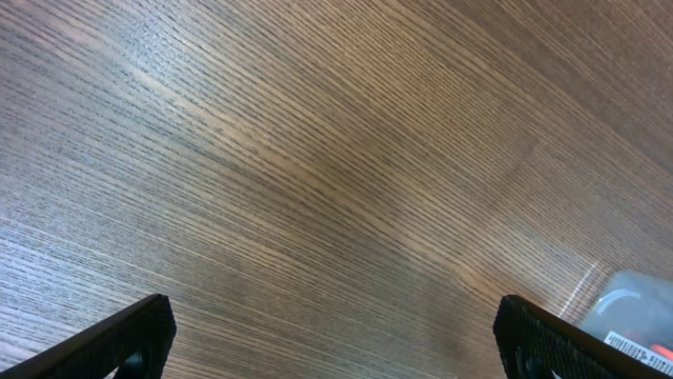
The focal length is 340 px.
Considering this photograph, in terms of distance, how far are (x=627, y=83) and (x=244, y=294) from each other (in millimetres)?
261

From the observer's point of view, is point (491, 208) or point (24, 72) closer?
point (24, 72)

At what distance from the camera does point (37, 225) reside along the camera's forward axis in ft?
0.48

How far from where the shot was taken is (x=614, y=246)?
23.0cm

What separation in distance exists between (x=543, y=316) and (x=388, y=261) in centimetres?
11.5

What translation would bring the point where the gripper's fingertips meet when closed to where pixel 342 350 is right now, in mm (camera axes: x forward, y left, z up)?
(97, -3, -56)

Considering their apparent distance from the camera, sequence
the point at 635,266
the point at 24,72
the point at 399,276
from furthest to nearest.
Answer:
the point at 635,266
the point at 399,276
the point at 24,72

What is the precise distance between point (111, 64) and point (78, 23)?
0.02 m

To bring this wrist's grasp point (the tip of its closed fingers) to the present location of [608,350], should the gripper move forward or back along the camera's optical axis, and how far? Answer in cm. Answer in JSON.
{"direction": "back", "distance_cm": 3.2}

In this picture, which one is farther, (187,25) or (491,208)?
(491,208)

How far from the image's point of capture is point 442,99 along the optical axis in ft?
0.60

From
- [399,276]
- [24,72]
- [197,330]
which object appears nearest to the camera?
[24,72]

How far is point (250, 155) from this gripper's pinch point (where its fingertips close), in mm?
94

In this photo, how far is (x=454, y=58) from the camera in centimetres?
18.1

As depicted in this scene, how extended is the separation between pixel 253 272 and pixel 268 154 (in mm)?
60

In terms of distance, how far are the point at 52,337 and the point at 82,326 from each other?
1.3 cm

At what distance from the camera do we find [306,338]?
0.18 m

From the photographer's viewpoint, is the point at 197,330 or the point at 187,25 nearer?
the point at 187,25

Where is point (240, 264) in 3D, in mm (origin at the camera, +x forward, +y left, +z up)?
(170, 49, -37)

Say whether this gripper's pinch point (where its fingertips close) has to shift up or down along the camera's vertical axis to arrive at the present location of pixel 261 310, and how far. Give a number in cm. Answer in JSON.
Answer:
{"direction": "down", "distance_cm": 2.8}

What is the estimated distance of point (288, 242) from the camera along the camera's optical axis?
0.573ft

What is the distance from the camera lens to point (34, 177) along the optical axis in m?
0.14

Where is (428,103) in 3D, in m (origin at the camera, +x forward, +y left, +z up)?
(0.181, -0.048, 0.046)

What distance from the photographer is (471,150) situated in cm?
19.2

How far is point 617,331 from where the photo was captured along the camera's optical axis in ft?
0.80

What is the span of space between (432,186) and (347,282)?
7.0cm

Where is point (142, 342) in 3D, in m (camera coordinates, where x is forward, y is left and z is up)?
(0.081, 0.047, -0.036)
